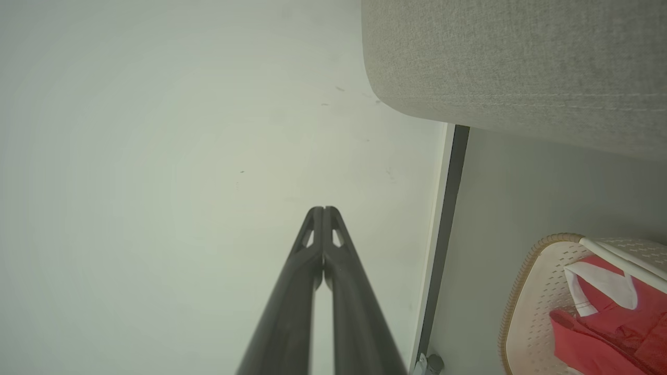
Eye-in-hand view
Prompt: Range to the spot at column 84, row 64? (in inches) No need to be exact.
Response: 19 inches

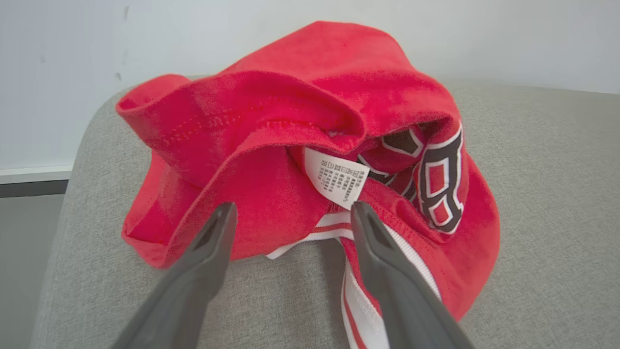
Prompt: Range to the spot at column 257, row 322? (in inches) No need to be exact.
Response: 5 inches

